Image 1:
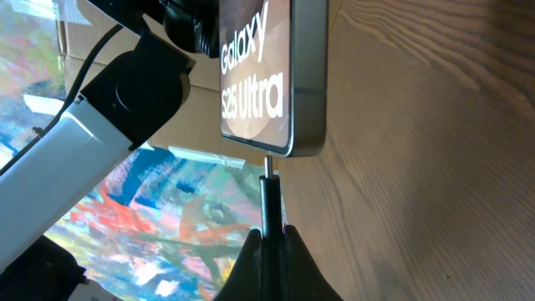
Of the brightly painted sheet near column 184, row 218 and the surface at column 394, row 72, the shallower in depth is the surface at column 394, row 72.
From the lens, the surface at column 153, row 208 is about 95.4 centimetres away.
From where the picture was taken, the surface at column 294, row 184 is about 68.1 centimetres away.
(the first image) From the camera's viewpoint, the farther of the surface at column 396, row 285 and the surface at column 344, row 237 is the surface at column 344, row 237.
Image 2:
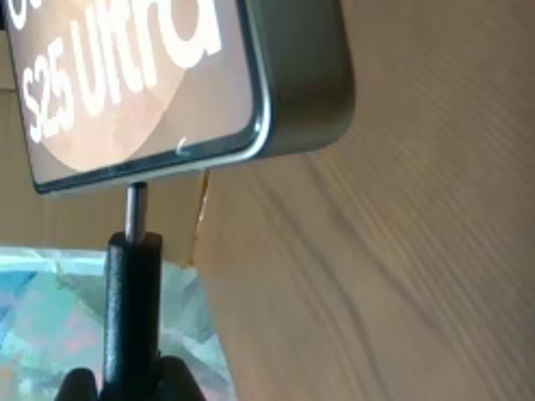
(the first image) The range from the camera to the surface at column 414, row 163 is 30.0 centimetres.
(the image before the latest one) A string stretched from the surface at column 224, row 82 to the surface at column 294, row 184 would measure 57.7 centimetres.
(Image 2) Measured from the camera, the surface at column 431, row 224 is 39.7 centimetres away.
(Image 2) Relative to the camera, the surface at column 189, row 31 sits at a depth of 5.9 centimetres.
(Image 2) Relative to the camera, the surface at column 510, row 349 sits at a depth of 34.1 centimetres.
